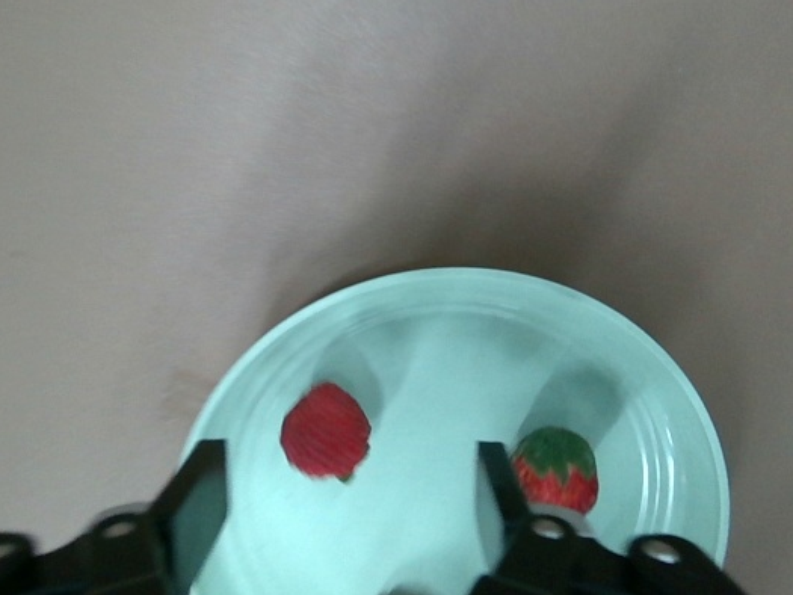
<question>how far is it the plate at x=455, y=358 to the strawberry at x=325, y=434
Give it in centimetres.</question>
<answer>5.5 centimetres</answer>
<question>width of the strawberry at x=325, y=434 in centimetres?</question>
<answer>2.9 centimetres</answer>
